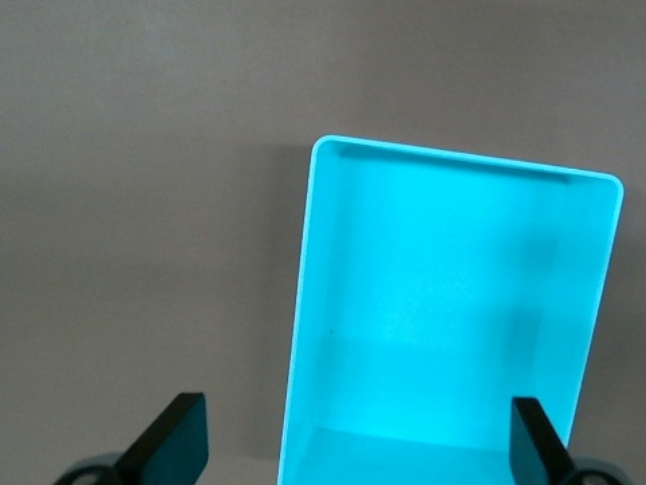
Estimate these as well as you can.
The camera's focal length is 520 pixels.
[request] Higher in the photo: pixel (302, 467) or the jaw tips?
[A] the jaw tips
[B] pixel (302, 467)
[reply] A
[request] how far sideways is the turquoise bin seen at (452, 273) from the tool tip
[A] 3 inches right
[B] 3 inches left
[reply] A
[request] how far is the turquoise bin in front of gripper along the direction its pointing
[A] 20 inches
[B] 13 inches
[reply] B
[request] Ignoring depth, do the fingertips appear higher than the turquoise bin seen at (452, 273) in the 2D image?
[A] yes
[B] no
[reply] B
